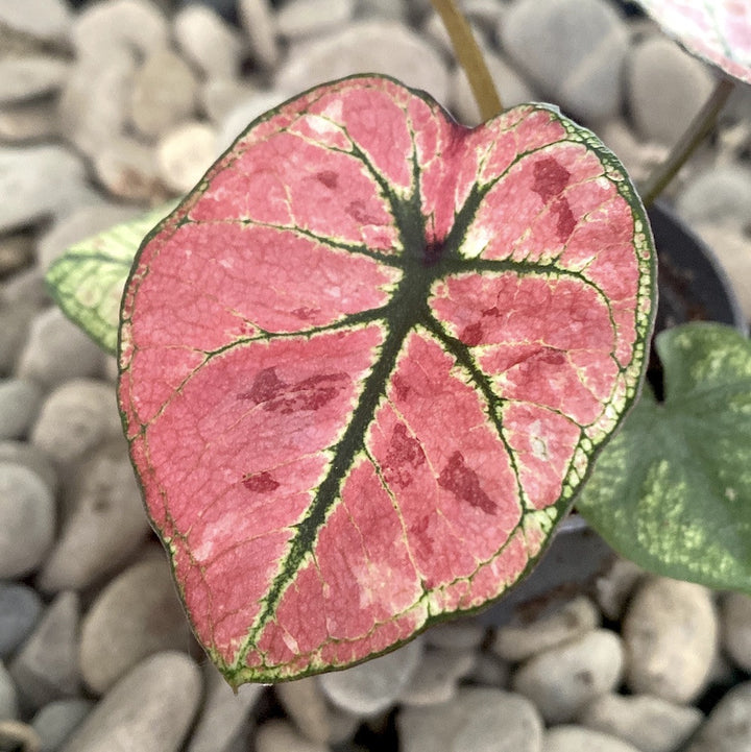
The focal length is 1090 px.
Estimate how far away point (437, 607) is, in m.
0.170
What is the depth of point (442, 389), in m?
0.182
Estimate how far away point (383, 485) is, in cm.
17.8
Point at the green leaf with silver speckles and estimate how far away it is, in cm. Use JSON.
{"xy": [100, 276], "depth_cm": 23.4}
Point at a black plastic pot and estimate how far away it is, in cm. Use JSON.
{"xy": [676, 305], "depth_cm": 28.6}
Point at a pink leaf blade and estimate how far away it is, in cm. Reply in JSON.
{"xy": [378, 368], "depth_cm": 18.7}
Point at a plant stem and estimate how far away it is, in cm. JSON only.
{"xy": [687, 142], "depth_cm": 24.7}
